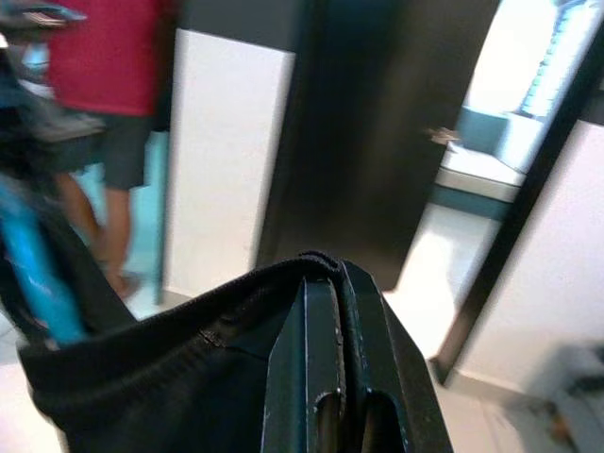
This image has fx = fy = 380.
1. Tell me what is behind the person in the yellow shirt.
The person's shirt is red, not yellow.
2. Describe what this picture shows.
A gripper holds up a piece of dark cloth in a room with a dark open door, white walls and a person standing in the background.
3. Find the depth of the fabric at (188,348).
11.6 centimeters, roughly.
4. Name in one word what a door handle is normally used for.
Opening
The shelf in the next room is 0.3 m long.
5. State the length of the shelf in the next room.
0.3 m
